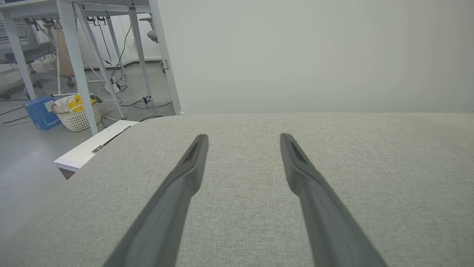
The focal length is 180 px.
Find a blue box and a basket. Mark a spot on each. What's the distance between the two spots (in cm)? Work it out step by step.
Blue box: pixel (45, 119), depth ~ 126.1 cm
Basket: pixel (74, 121), depth ~ 122.3 cm
Offset across the image ~ 27.7 cm
Depth offset = 126.1 - 122.3 = 3.8 cm
Distance = sqrt(offset across the image**2 + depth offset**2) = sqrt(27.7**2 + 3.8**2) = 28.0 cm
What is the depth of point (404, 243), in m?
0.185
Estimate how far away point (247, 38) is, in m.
0.599
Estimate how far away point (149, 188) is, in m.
0.270
